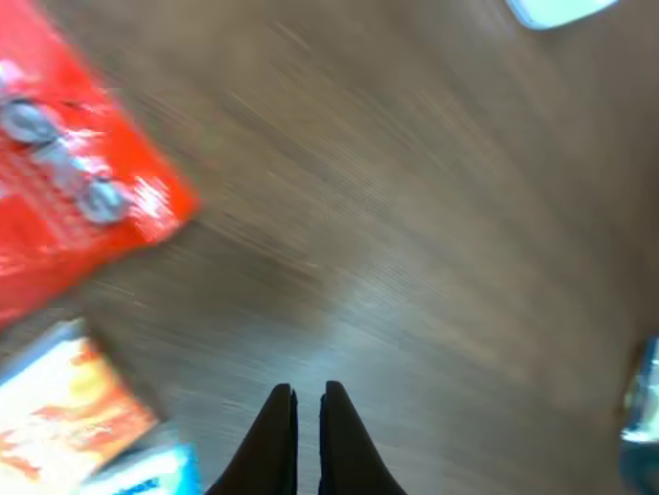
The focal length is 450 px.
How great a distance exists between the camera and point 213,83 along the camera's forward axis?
0.207 metres

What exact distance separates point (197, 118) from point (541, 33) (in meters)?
0.288

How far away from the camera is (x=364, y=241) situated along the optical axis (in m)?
0.276

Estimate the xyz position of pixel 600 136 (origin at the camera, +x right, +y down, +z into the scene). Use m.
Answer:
(0.253, -0.103, 0.426)

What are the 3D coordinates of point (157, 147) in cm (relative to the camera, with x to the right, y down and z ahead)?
(-7.7, -4.5, 19.6)

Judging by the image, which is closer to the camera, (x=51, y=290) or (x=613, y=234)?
(x=51, y=290)

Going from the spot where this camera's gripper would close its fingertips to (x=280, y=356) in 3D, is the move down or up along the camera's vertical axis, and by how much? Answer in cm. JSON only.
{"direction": "down", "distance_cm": 2.8}

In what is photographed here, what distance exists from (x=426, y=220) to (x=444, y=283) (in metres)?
0.052

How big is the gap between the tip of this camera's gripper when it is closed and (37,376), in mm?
120

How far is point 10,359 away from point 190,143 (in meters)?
0.118

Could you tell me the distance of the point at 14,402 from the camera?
153 millimetres

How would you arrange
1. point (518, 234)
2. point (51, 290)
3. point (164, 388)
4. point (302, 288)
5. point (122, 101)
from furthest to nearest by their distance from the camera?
point (518, 234) > point (302, 288) > point (164, 388) > point (122, 101) > point (51, 290)

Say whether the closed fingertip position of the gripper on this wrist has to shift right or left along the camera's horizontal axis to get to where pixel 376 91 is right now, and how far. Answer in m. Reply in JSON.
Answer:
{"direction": "right", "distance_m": 0.033}

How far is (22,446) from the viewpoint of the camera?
155 millimetres

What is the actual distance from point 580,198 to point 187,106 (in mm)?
370

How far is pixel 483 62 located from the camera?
0.316 meters

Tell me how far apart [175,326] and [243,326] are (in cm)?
3.7

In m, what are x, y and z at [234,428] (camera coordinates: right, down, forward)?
(-0.052, 0.099, 0.241)

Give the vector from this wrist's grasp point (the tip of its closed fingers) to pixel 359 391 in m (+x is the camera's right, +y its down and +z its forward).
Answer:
(0.024, 0.060, 0.196)

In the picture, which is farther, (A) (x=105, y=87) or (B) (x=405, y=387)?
(B) (x=405, y=387)

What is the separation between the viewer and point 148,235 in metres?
0.182

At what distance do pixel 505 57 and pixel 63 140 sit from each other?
301 mm

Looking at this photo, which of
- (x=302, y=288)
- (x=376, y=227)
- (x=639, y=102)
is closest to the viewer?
(x=302, y=288)

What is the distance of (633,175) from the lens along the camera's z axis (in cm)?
47.8

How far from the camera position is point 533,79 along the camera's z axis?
1.154 feet

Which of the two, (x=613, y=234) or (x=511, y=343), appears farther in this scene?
(x=613, y=234)

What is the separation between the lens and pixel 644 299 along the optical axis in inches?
21.42
